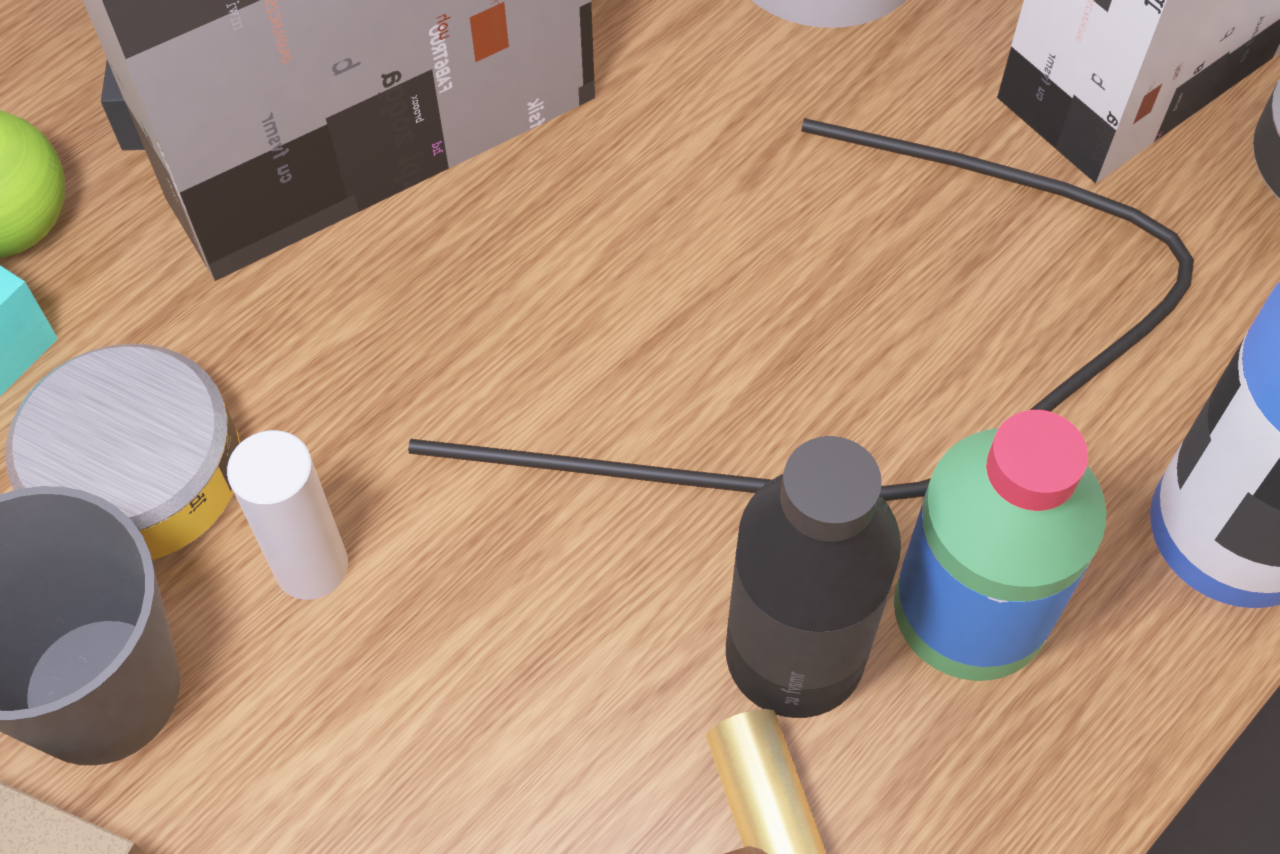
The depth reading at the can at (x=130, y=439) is 63.9 cm.
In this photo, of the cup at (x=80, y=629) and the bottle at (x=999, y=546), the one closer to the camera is the bottle.
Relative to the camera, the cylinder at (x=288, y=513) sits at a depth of 58.1 cm.
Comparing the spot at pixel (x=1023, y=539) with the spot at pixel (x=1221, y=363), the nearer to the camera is the spot at pixel (x=1023, y=539).
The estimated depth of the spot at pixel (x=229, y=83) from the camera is 63.0 cm.
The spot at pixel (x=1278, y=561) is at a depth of 60.5 cm.
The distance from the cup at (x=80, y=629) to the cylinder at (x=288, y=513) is 11.5 cm.
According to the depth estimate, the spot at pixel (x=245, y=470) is 57.7 cm from the camera.
